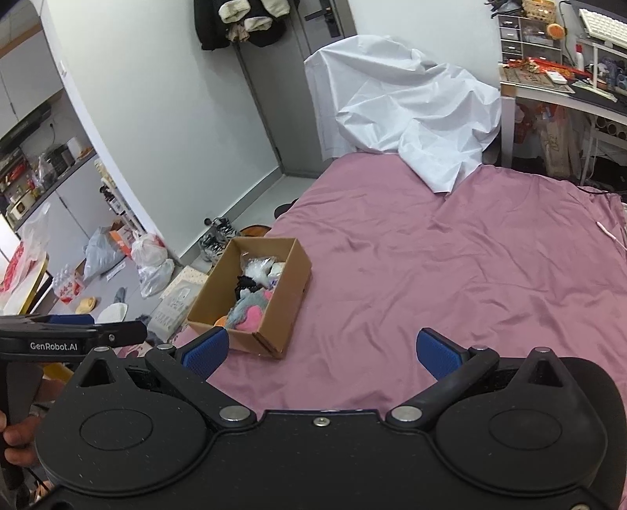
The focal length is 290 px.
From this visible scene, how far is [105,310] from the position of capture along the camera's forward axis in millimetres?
1393

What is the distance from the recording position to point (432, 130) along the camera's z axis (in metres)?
0.768

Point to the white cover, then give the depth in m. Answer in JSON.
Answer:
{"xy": [411, 110], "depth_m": 0.815}

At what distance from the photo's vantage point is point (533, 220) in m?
0.476

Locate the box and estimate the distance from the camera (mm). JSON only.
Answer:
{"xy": [290, 274], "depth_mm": 477}

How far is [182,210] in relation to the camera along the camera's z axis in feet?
4.576

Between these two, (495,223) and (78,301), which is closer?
(495,223)

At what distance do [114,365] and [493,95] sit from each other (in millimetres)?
919

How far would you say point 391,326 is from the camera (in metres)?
0.427

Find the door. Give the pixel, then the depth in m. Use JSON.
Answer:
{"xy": [273, 85], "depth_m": 1.415}

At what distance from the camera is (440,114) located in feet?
2.428

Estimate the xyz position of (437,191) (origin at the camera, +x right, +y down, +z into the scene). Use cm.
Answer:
(26.1, -15.0, 61.0)

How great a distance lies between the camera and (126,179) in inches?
43.65

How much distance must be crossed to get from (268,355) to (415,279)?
0.270m

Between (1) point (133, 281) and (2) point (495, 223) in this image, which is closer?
(2) point (495, 223)

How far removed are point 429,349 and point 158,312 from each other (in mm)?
1372

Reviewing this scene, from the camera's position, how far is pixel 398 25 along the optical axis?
33.27 inches

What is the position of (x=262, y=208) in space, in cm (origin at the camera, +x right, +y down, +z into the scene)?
(-34.4, -29.3, 168.0)

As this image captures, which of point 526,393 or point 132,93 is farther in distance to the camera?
point 132,93

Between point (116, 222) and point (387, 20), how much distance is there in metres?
1.877
